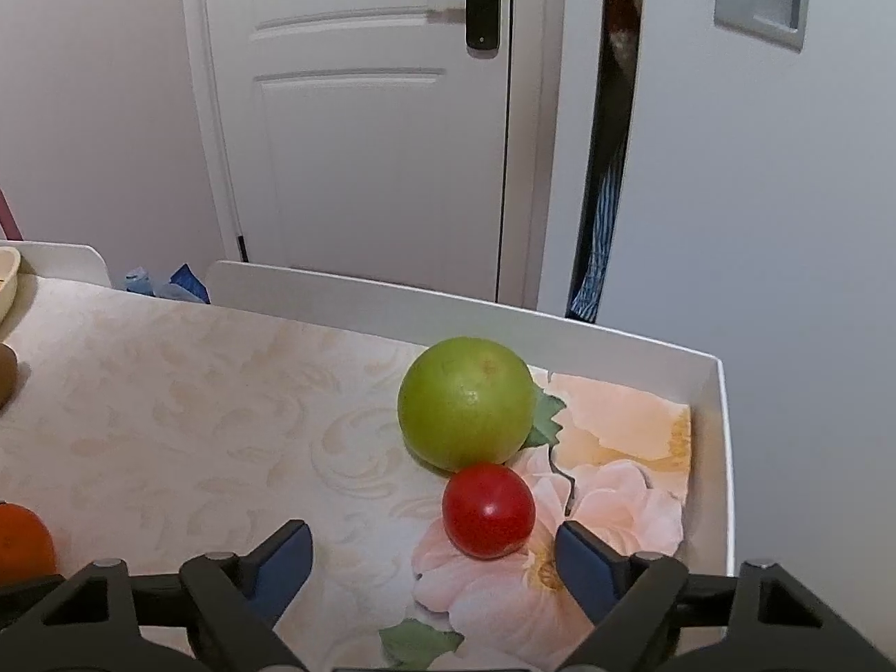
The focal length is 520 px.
### Grasp planning: width of the red fruit at (486, 501)? A rough figure will do. Tell me briefly.
Somewhere near 3 cm.

